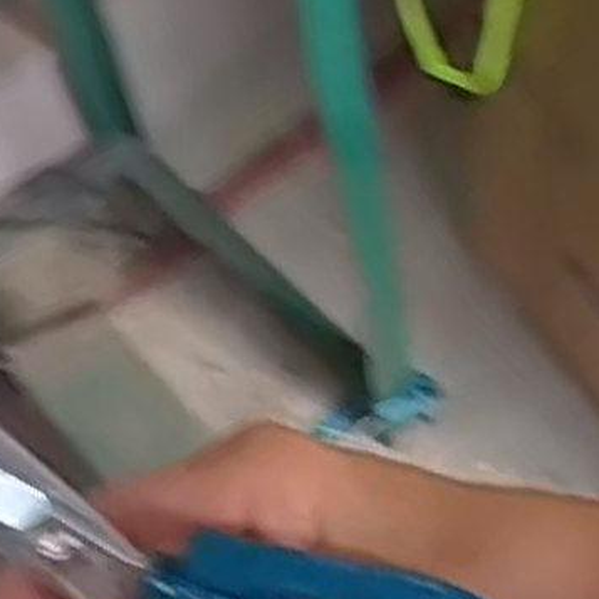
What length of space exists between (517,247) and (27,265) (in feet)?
1.505

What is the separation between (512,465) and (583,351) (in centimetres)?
12.4

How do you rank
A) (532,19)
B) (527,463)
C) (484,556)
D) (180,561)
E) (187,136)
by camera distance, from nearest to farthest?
(180,561)
(484,556)
(532,19)
(527,463)
(187,136)

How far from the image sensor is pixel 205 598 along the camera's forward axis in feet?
0.791

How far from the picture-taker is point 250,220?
121.2 cm

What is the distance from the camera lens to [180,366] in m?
1.124

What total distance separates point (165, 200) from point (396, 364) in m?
0.298

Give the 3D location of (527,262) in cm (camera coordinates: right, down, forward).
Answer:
(19.8, -3.2, 106.3)

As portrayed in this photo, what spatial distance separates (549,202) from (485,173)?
103mm

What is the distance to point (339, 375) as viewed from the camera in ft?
3.513

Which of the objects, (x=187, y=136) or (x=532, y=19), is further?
(x=187, y=136)

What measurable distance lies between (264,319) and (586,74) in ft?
1.389

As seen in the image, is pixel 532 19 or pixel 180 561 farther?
pixel 532 19

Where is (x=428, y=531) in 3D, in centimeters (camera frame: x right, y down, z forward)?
(2.7, 4.8, 26.0)

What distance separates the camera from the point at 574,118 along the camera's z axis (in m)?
0.889

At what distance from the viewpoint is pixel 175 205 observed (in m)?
1.147

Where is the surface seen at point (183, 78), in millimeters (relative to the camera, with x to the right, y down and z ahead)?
(-113, -216, 1191)

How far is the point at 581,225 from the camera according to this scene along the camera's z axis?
947 mm

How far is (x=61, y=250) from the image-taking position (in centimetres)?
118.9

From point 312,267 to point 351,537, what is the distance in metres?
0.909

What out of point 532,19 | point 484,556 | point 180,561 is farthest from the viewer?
point 532,19

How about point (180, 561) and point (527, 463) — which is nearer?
point (180, 561)

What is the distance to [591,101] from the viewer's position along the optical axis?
2.807ft
